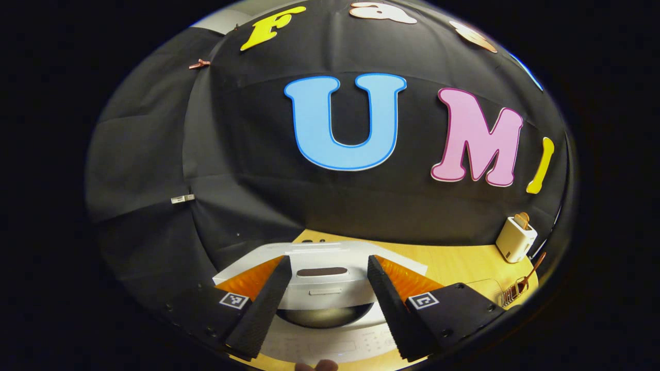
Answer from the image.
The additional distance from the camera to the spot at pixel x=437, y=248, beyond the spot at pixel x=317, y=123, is 5.0 inches.
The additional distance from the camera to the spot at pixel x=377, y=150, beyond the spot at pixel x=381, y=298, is 12.9 inches.
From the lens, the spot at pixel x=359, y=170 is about 17.9 inches away.
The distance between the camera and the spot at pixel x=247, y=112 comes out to 18.4 inches.
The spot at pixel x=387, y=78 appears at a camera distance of 12.2 inches.
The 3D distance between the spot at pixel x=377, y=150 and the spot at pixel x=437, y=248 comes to 21.2 inches.
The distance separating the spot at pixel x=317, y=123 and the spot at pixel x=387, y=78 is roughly 9.6 inches.
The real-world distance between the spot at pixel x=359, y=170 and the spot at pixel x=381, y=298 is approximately 15.6 inches.
